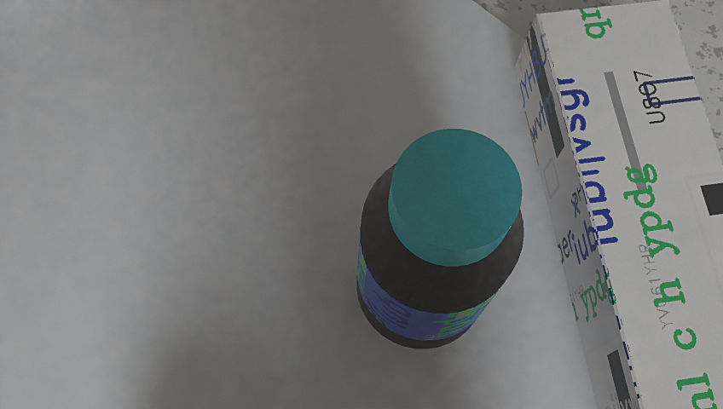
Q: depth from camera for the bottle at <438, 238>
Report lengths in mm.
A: 177 mm
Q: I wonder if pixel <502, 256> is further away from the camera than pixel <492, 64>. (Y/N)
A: N
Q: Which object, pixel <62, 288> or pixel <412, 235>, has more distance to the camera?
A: pixel <62, 288>
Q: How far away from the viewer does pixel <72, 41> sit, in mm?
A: 292 mm
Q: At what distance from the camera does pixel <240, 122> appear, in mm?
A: 282 mm
